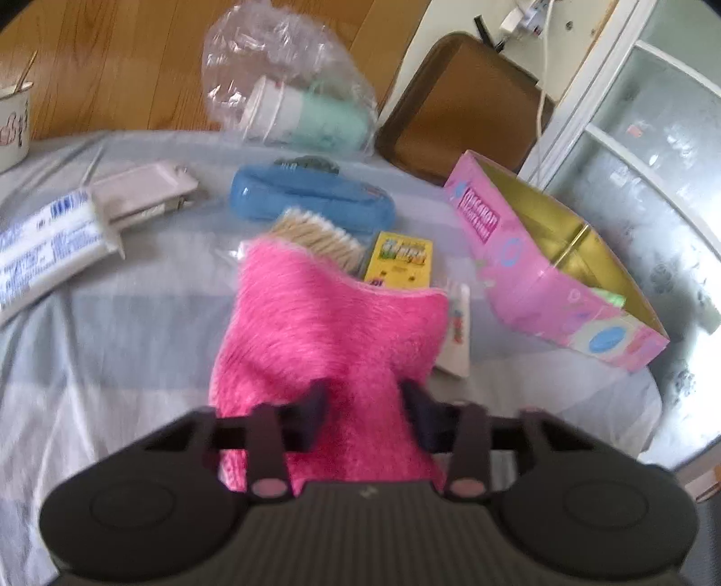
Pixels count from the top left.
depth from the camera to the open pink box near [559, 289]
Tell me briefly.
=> That's 9.7 inches.
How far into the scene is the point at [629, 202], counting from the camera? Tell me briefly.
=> 19.1 inches or so.
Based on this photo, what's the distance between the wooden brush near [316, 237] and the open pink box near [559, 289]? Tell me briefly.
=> I'd say 7.8 inches.
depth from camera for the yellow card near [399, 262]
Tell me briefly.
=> Maybe 9.5 inches.
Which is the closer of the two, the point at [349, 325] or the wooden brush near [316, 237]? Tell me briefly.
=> The point at [349, 325], it seems.
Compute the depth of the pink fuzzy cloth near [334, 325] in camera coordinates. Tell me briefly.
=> Roughly 5.6 inches.
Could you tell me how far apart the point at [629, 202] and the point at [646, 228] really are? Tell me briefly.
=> Somewhere around 2.5 inches.
